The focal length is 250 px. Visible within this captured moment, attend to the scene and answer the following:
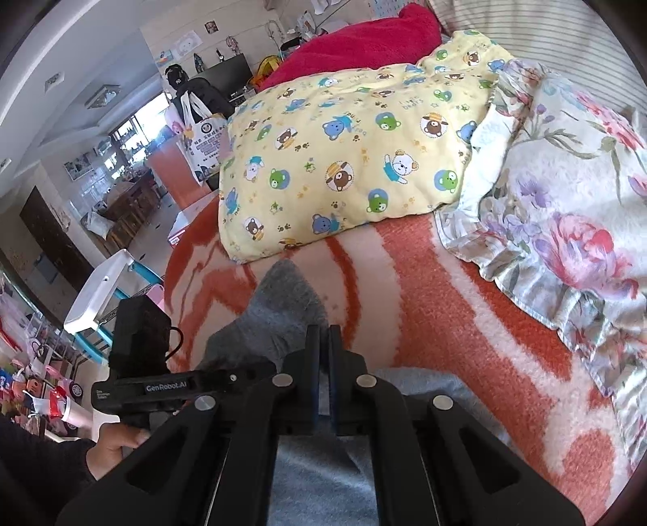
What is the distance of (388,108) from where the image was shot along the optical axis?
23.3cm

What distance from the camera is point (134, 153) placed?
3.495 m

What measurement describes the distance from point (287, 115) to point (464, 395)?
36.2 cm

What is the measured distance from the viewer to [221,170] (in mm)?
348

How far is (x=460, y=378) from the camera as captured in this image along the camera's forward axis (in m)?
0.165

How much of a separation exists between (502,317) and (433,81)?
0.973 ft

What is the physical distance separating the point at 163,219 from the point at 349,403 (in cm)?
383.7

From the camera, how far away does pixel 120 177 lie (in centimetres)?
341.4

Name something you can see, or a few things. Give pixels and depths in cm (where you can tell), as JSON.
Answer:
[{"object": "pants", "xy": [279, 320]}, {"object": "yellow pillow", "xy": [348, 162], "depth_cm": 24.5}, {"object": "floral pillow", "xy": [566, 202]}, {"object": "red blanket", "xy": [364, 45]}]

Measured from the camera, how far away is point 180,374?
0.147m

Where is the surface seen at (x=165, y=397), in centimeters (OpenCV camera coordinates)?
(-11.2, 9.4, 13.4)

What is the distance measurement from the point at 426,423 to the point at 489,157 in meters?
0.249

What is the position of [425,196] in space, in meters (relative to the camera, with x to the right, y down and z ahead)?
(0.110, -0.074, 0.239)

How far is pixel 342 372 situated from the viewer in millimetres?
85

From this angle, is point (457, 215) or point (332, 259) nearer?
point (457, 215)

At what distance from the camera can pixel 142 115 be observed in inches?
127.73

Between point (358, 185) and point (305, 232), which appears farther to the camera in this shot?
point (305, 232)

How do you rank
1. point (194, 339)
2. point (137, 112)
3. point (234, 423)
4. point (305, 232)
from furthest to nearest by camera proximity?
point (137, 112), point (194, 339), point (305, 232), point (234, 423)
